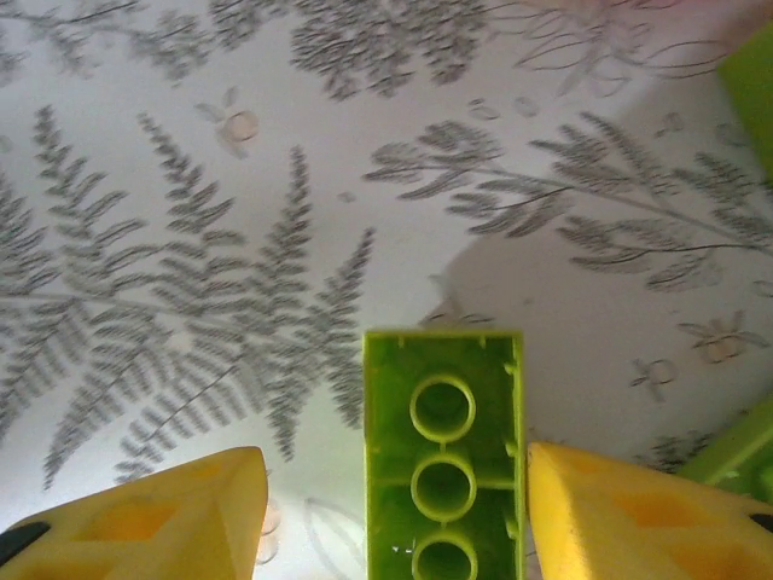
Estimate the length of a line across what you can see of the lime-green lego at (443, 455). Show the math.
True span ≈ 3.2 cm
Opposite edges: (366, 455), (524, 455)
Apparent span = 524 - 366 = 158 px
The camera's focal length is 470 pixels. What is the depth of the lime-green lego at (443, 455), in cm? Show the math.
Depth = focal length × true span / apparent span = 470 × 3.2 / 158 = 9.5 cm
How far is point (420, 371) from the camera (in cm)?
10.0
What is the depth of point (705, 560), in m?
0.059
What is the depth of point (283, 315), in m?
0.120
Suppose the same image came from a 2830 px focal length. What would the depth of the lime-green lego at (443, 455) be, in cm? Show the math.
Depth = focal length × true span / apparent span = 2830 × 3.2 / 158 = 57.3 cm
